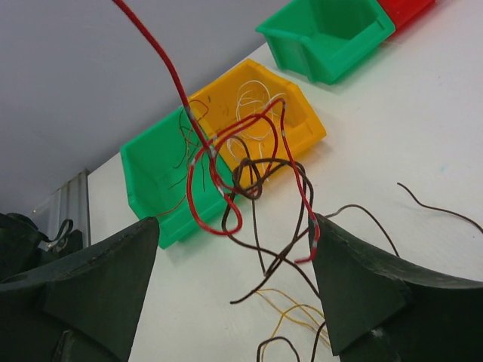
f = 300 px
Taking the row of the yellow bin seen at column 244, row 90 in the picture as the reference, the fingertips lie below it.
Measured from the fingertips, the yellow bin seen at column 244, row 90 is 348 mm away.
